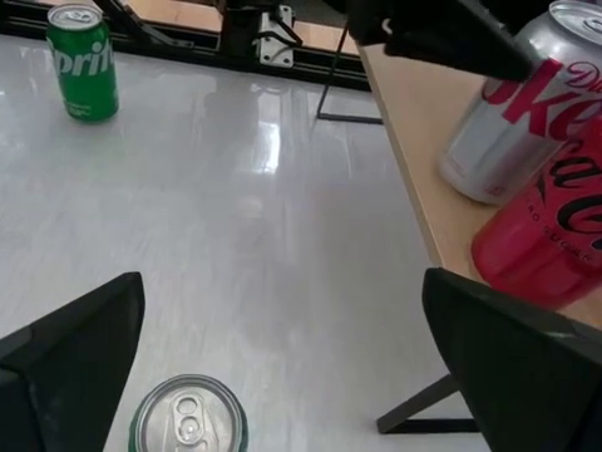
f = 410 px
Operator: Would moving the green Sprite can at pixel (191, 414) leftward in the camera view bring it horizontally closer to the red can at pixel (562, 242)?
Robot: no
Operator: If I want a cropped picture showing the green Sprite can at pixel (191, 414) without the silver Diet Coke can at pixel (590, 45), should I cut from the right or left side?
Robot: right
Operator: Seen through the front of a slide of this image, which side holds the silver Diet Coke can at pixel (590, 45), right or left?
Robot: right
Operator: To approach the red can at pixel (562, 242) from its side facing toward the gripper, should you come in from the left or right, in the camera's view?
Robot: left
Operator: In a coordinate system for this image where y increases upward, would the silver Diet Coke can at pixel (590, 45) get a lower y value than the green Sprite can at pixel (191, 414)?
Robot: no
